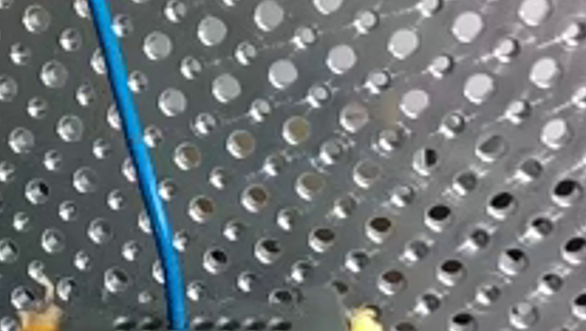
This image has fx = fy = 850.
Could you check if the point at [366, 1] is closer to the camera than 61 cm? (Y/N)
Y
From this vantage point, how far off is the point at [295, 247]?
30.6 cm
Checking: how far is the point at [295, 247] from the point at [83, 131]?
8.7 cm
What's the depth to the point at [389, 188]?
29.8 cm
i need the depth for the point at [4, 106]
30.5 cm
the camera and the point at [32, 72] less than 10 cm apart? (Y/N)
N
